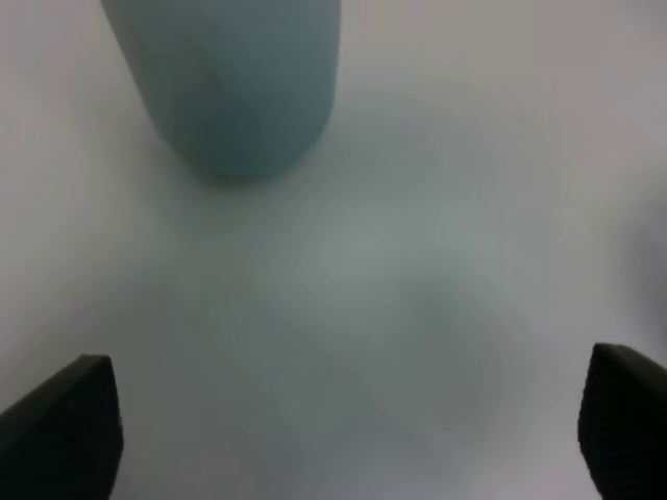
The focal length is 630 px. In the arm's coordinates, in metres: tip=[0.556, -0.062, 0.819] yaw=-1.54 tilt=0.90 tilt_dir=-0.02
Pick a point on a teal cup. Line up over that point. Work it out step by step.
Teal cup: at (236, 83)
Going straight down, the gripper lands at: (330, 478)
Offset right in the image ≈ -0.029 m
Offset up in the image ≈ 0.096 m
Image right, in the arm's axes = (cos(yaw), sin(yaw)) = (cos(-1.54), sin(-1.54)) = (0.031, -1.000)
Image up, in the arm's axes = (-sin(yaw), cos(yaw)) = (1.000, 0.031)
Move = offset right · image right + offset up · image up = -0.029 · (0.031, -1.000) + 0.096 · (1.000, 0.031) = (0.095, 0.032) m
Target = tip + move = (0.556, -0.062) + (0.095, 0.032) = (0.651, -0.030) m
Distance to move = √(0.095² + 0.032²) = 0.100 m
Lined up before the move (within 0.02 m)? 0.100 ≥ 0.02, so no
